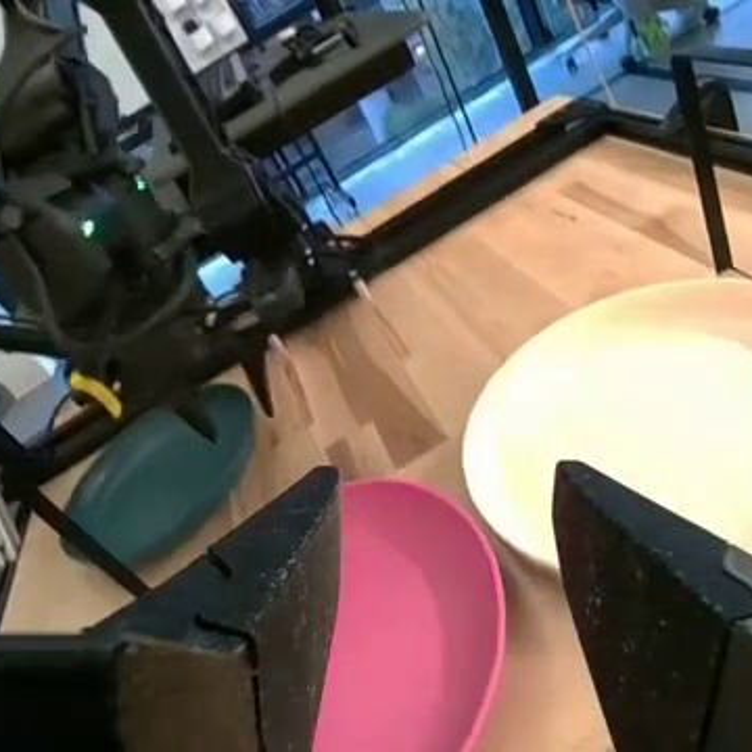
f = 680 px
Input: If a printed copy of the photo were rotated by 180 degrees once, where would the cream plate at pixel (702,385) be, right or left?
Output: left
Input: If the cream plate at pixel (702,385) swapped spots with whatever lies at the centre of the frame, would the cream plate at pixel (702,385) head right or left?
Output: left
